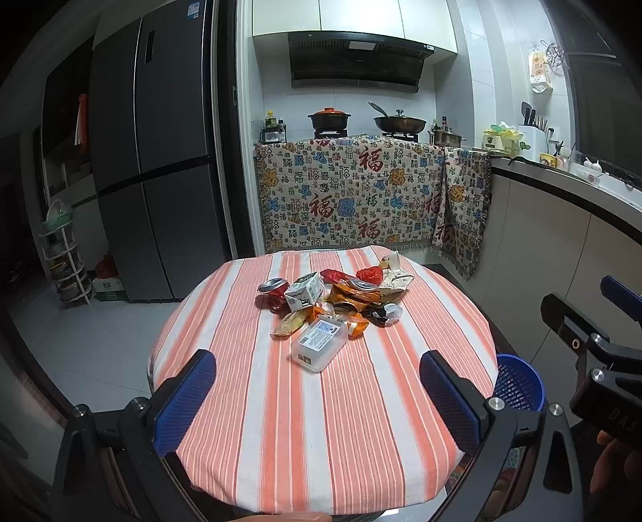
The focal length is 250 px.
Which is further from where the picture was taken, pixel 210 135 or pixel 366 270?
pixel 210 135

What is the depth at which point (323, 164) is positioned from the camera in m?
1.071

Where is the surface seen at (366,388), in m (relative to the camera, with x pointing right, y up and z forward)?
(0.073, -0.160, 0.324)

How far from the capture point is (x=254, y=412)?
11.61 inches

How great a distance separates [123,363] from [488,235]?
1.948m

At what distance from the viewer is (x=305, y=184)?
3.671 ft

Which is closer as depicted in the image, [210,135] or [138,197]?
[210,135]

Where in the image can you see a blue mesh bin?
[518,386]

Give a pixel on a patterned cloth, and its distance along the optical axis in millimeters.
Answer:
(353,193), 1144 millimeters

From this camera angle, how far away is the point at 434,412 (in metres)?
0.275

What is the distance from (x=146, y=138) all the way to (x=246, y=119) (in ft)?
1.832

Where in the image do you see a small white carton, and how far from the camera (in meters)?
(305, 295), 0.437 meters

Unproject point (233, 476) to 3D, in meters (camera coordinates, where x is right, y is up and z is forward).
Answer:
(-0.097, -0.235, 0.209)

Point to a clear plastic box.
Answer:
(320, 342)

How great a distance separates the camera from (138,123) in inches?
33.20

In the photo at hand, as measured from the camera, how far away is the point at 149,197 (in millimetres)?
1046

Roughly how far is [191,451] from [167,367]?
16.7cm

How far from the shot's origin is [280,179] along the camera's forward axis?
3.613 feet

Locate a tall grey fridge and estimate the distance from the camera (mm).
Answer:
(157, 161), 961 mm

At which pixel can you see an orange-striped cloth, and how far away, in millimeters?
(321, 422), 281 millimeters

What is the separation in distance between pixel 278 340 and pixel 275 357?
0.129 feet

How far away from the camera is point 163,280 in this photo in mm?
1304

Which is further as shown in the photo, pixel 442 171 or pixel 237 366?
pixel 442 171
